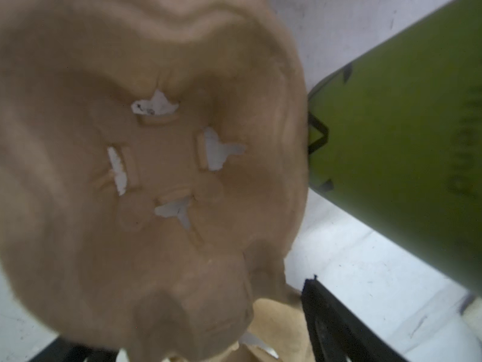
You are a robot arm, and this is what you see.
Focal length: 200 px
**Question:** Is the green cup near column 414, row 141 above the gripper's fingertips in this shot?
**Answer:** Yes.

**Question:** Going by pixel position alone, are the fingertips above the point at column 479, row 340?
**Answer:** Yes.

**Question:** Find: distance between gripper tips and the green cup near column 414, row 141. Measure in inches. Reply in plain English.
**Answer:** Right now, the green cup near column 414, row 141 is 3.5 in from the gripper tips.

